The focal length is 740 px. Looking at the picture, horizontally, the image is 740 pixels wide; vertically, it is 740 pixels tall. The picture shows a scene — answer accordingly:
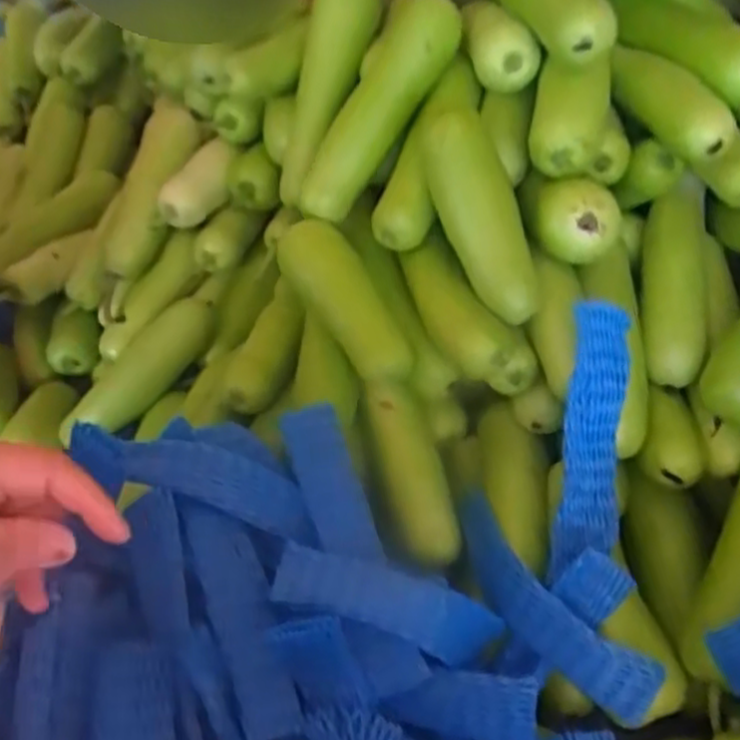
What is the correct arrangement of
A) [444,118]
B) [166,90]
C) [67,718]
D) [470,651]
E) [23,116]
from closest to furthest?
[67,718] → [470,651] → [444,118] → [166,90] → [23,116]

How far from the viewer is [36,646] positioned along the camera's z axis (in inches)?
18.31

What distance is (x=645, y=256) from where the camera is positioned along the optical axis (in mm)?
727

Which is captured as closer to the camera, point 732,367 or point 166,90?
point 732,367

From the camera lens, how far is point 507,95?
2.371 feet

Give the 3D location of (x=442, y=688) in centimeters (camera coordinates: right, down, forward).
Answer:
(5.4, 23.7, 55.3)

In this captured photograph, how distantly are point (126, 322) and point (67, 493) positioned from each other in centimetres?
57.8

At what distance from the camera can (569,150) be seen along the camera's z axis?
2.021 ft

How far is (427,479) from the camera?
712mm

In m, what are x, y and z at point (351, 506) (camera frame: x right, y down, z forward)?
(-0.016, 0.115, 0.628)

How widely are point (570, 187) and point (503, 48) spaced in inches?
5.82

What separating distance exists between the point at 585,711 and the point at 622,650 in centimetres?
10.2

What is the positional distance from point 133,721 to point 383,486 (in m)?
0.335

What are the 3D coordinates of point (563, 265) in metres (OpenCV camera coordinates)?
(0.174, -0.093, 0.666)

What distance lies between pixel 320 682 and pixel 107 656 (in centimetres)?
14.7

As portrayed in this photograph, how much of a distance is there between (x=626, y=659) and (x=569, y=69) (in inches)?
18.73

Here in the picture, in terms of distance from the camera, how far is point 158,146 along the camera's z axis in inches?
40.26

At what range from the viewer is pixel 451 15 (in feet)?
2.341

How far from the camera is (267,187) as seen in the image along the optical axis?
2.750ft

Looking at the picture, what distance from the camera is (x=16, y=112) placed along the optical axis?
3.791 feet

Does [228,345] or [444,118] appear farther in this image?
[228,345]

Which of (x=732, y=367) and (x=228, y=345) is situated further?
(x=228, y=345)

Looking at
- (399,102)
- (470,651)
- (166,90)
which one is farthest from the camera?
(166,90)
